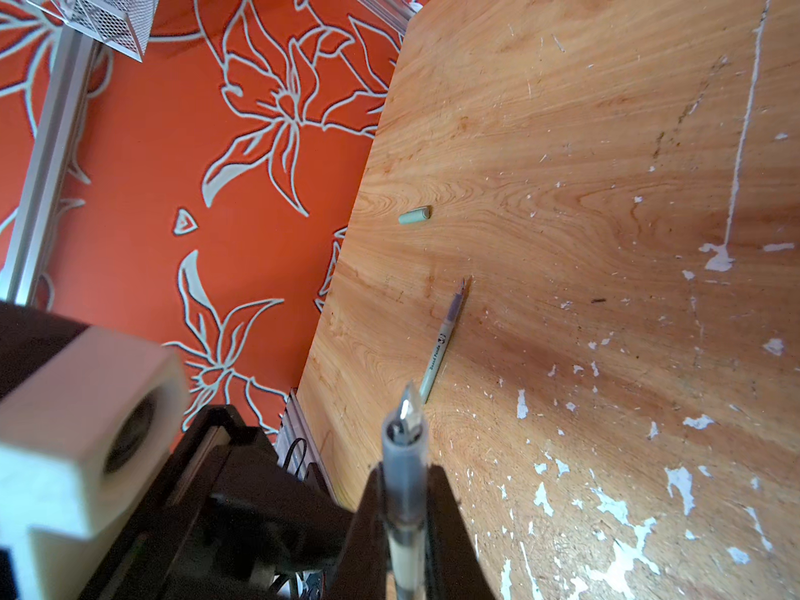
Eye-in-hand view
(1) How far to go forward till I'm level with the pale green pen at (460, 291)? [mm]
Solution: 233 millimeters
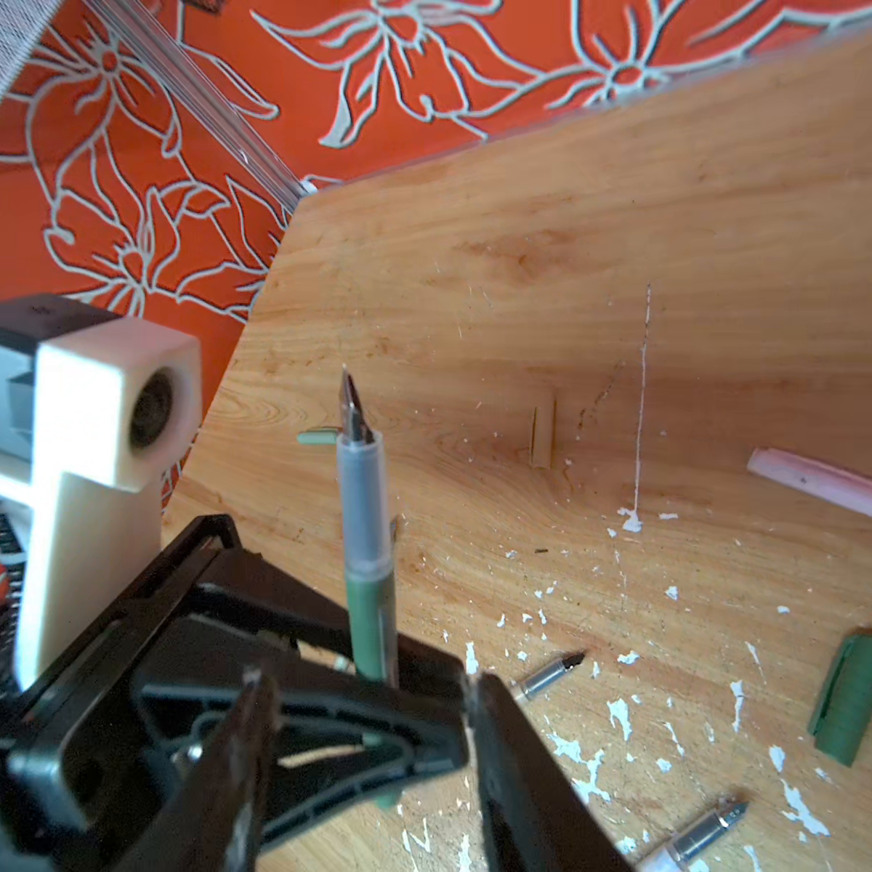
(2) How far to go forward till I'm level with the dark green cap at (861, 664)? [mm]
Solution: 91 millimeters
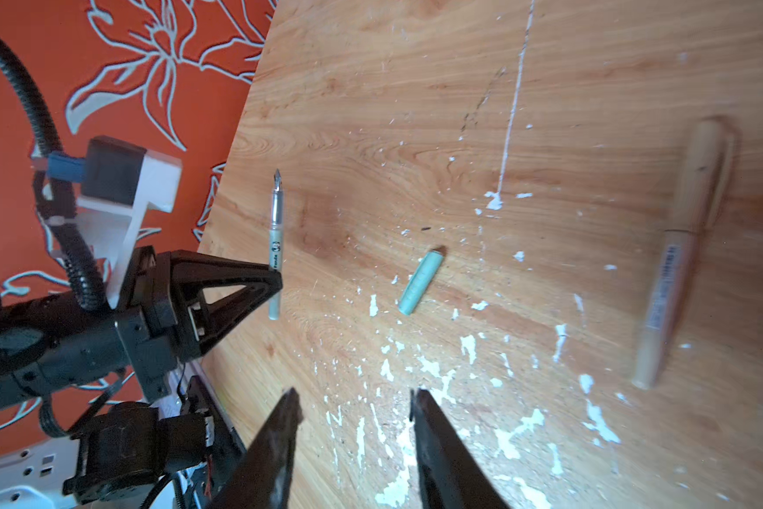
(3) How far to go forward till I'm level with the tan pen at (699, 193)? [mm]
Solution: 90 millimeters
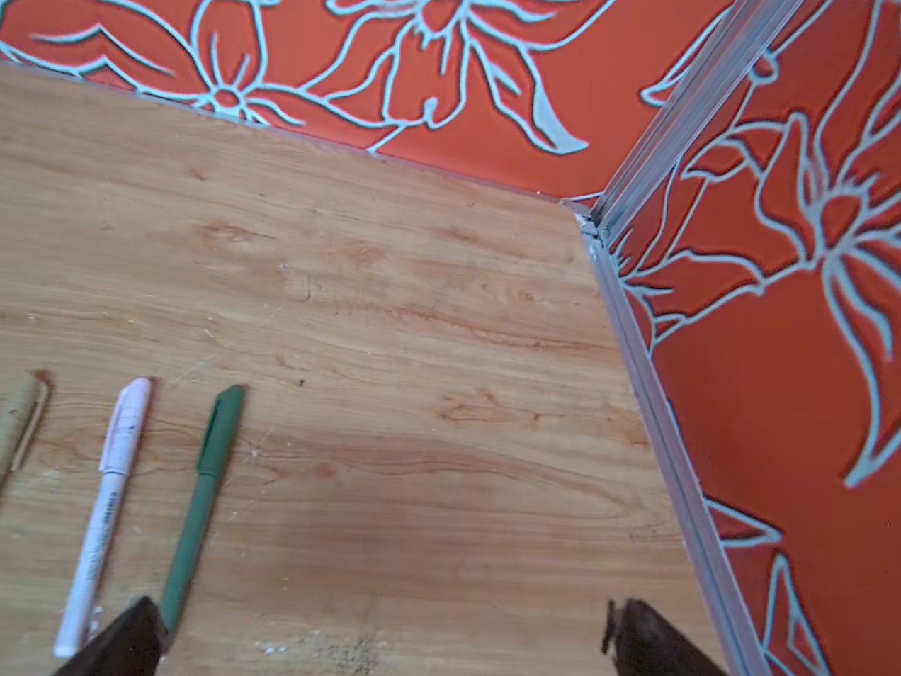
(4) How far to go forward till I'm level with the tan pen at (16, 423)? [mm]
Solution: 161 millimeters
